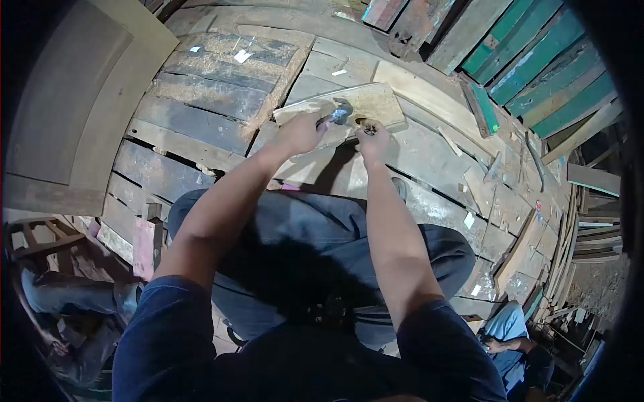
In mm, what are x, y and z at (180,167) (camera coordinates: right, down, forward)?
(-439, -120, 539)

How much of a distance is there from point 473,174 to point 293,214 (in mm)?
654

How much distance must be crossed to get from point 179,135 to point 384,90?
2.091ft

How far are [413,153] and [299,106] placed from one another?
36.7cm

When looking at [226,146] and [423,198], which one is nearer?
[226,146]

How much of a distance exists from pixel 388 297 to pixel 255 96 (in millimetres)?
606

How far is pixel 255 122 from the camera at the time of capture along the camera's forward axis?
543 millimetres

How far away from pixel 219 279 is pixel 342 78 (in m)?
0.63

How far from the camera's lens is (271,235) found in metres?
0.39

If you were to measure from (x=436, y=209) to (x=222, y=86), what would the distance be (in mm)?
791

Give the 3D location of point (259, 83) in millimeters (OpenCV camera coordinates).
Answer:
(-184, -372, 531)

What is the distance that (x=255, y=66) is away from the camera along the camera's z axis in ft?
1.74

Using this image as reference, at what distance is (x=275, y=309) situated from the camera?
1.193 ft

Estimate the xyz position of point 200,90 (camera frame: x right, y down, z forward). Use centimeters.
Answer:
(-38.8, -37.4, 51.4)

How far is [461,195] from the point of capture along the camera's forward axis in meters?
0.60

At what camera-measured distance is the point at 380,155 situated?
42.7 cm

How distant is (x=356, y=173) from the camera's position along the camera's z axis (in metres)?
0.57

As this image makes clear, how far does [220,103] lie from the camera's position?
1.740 feet

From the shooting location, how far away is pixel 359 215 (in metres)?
0.44
